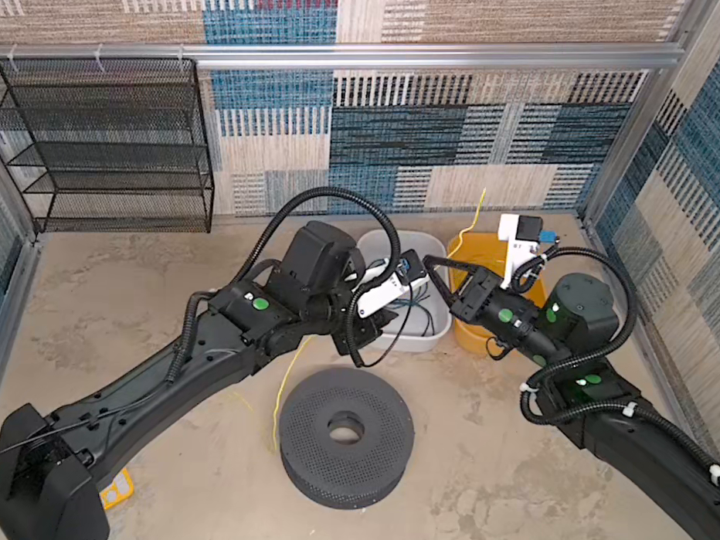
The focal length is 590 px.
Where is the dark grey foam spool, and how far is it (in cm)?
(324, 471), 82.4 cm
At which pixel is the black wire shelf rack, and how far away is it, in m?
(89, 145), 1.123 m
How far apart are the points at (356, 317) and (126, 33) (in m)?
0.622
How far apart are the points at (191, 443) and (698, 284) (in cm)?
86.8
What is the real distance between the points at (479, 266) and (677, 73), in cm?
62.3
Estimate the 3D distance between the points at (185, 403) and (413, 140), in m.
0.810
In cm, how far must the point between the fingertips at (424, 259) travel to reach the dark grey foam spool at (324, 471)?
32.9
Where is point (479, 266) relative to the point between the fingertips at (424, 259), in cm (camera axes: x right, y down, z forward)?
5.4, 1.1, -5.4
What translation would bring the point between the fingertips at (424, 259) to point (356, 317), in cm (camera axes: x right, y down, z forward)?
-9.7, 7.1, -7.4
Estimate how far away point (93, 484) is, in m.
0.436
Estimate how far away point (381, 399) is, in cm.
90.1
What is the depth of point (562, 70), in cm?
104.4
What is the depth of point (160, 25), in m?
0.945
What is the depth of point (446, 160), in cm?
119.3
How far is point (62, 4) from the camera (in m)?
0.910
